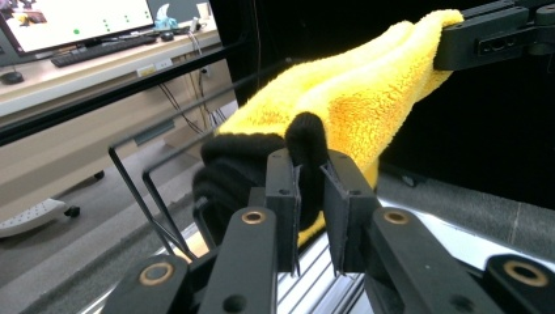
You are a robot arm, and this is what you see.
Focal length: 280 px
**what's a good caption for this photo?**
a robot workspace with fuzzy yellow and black fabric by the grippers and a desk in the background.

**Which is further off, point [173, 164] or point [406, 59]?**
point [173, 164]

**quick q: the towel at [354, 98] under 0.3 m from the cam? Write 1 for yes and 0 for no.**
1

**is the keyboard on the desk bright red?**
no, the keyboard on the desk is black.

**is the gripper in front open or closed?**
mostly closed

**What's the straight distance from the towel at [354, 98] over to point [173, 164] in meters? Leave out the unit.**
1.816

